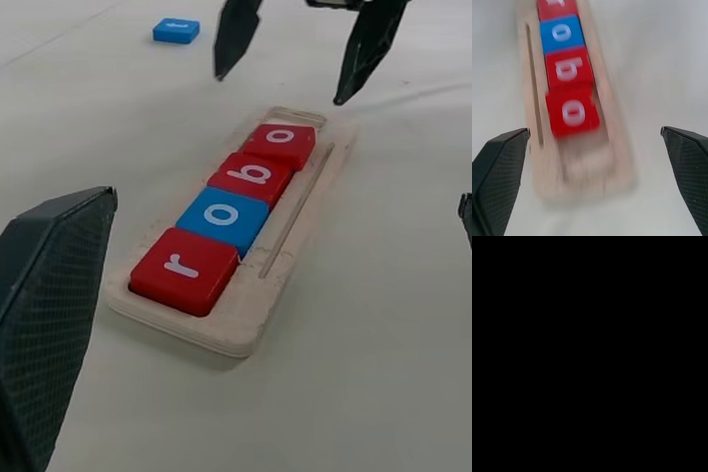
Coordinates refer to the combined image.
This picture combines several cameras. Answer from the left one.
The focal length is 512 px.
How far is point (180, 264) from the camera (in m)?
0.187
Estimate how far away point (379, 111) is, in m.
0.318
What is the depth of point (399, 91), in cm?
34.4
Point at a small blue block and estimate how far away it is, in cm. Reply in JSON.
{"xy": [176, 30], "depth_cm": 40.3}
